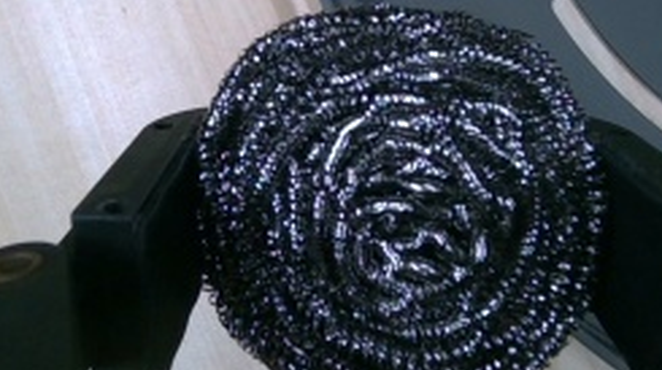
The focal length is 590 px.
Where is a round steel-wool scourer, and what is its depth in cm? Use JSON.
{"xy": [401, 182], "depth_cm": 6.2}
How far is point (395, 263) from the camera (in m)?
0.063
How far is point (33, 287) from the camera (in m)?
0.061
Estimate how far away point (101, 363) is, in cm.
6.6
